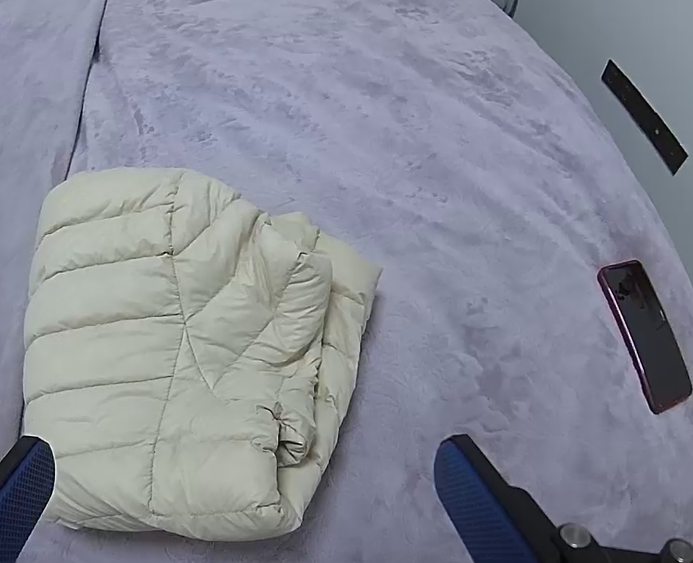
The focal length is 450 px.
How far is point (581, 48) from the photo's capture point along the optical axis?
51.82 inches

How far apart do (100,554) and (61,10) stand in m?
0.931

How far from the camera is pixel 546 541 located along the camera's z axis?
7.1 centimetres

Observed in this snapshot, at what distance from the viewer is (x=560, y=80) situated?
0.610m

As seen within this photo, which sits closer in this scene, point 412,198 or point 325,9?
point 412,198

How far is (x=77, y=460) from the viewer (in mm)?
220

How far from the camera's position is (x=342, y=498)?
31.5 centimetres

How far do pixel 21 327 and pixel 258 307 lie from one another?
0.241 metres

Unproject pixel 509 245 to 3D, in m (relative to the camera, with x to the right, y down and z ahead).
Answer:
(0.171, -0.038, 0.449)

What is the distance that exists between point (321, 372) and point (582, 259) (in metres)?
0.324

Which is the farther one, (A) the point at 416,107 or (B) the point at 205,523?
(A) the point at 416,107

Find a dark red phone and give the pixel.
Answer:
(644, 336)

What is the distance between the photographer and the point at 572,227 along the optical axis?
1.516ft

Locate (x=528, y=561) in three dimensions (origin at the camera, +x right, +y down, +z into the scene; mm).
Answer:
(38, 50, 68)

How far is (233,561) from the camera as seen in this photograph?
28.2cm

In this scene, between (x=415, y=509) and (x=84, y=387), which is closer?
(x=84, y=387)

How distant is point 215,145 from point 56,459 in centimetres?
36.9

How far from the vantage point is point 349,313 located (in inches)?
13.67
